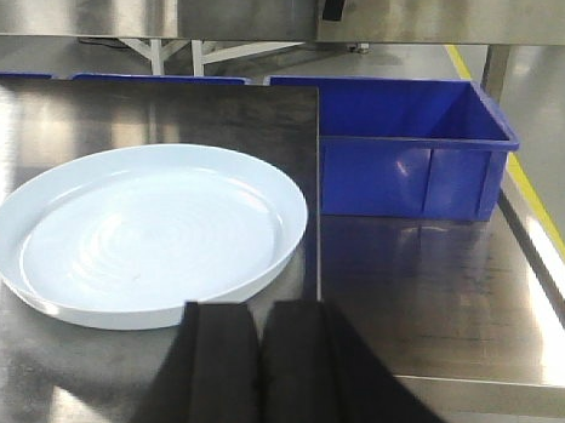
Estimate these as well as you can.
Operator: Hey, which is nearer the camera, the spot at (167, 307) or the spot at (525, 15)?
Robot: the spot at (167, 307)
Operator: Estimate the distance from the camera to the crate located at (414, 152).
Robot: 110.3 centimetres
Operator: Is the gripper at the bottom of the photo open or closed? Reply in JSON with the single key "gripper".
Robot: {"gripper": "closed"}
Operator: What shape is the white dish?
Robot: The white dish is rounded, like an oval.
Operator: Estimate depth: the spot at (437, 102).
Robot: 129.3 centimetres
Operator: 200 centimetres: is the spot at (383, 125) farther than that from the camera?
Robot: no
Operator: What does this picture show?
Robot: A shallow white dish sits on a shiny metal surface, with a blue container behind it and dark gripper fingers at the bottom edge.
